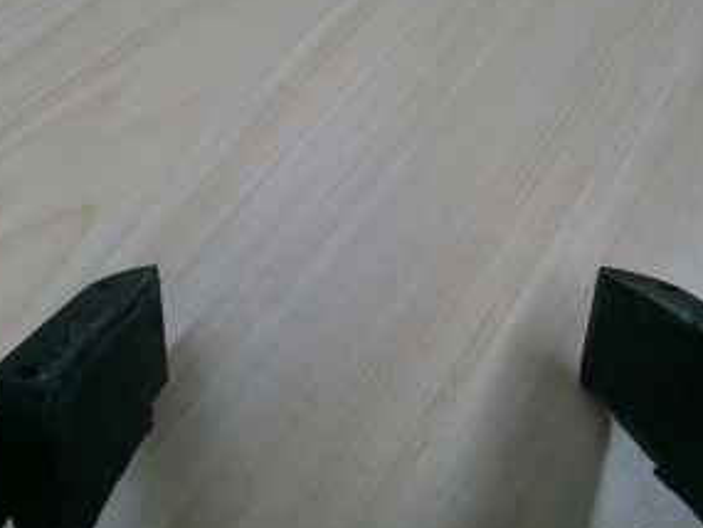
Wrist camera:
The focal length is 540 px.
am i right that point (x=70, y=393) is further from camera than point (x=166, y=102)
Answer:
No
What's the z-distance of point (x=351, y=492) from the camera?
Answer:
Roughly 9.6 cm
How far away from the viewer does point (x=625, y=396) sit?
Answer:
Roughly 8.4 cm
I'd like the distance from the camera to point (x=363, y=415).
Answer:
Roughly 10.2 cm
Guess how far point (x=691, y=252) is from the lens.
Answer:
Roughly 12.2 cm
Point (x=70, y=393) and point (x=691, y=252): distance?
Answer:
Roughly 12.6 cm
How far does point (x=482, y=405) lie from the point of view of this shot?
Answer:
Roughly 10.4 cm
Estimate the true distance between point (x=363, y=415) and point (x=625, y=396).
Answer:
Roughly 4.5 cm
